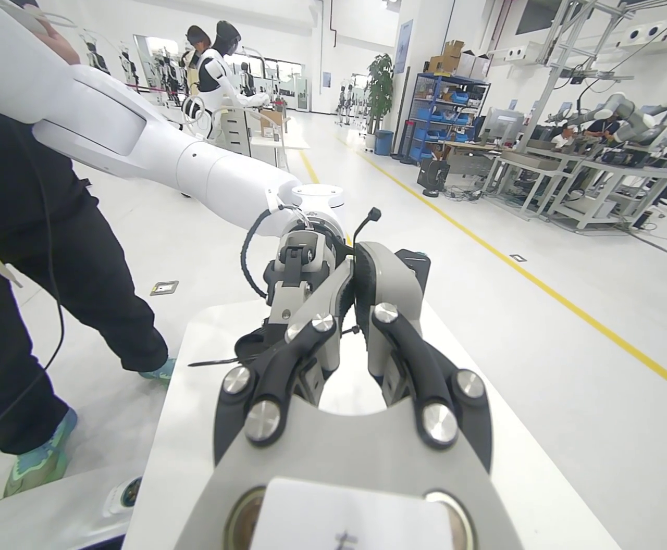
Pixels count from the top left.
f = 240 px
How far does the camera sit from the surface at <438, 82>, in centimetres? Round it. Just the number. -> 417
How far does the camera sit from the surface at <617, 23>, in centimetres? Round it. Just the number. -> 282
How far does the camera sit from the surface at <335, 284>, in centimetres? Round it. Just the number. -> 11
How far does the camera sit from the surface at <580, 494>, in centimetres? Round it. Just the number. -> 89
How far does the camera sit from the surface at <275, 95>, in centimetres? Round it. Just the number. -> 565
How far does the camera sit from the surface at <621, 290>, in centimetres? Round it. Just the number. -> 203
